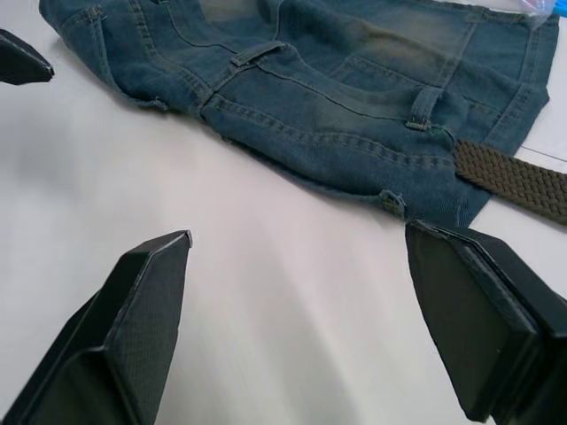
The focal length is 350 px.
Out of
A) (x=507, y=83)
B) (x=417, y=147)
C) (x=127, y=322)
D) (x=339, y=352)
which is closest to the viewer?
(x=127, y=322)

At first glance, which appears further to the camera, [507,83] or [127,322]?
[507,83]

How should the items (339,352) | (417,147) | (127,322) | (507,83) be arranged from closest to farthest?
(127,322)
(339,352)
(417,147)
(507,83)

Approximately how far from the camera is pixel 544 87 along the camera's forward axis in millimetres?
315

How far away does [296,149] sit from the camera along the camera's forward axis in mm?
256

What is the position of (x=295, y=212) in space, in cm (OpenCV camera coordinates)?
(0.8, 0.4, 23.5)

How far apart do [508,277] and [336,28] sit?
372mm

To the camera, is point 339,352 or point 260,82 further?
point 260,82

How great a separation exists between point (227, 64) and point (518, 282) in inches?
12.63

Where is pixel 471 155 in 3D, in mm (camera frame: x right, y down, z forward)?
(138, -37, 249)

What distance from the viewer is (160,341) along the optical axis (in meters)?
0.076

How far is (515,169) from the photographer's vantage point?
9.45 inches

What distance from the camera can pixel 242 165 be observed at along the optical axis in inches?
10.44

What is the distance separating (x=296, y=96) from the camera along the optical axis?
298mm

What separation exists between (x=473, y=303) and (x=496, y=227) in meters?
0.189

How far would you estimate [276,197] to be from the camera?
9.64 inches

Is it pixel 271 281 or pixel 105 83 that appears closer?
pixel 271 281

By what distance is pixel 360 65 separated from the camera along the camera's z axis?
33.0cm

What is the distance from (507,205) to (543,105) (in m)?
0.133

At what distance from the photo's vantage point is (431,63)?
13.49 inches

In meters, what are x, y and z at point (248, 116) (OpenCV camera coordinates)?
(-0.029, -0.074, 0.282)

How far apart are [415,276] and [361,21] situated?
37.0 cm

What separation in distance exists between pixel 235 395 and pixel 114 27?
34.1 cm
